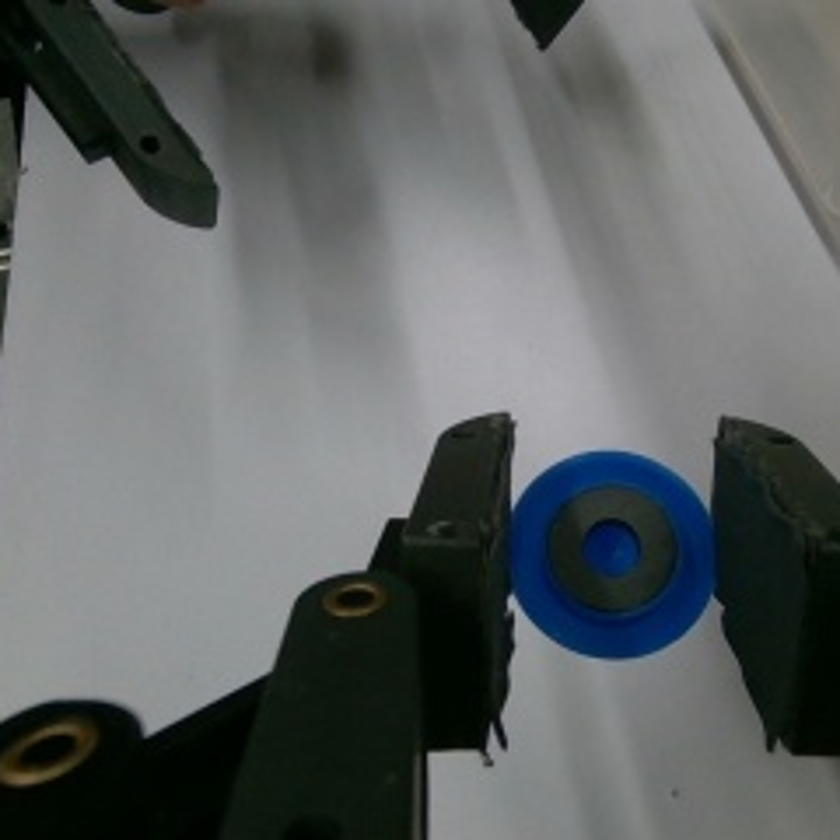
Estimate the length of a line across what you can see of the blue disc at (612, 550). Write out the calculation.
Actual size ≈ 2.3 cm
Opposite edges: (612, 453), (612, 656)
Size in pixels = 656 - 453 = 203 px
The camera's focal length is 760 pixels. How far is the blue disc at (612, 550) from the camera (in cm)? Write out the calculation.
Depth = focal length · actual size / size in pixels = 760 · 2.3 / 203 = 8.6 cm
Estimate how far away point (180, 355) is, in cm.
19.2
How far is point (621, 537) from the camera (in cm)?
8.7
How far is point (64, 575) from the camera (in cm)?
16.5
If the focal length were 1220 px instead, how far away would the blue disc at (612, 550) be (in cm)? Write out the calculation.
Depth = focal length · actual size / size in pixels = 1220 · 2.3 / 203 = 13.8 cm
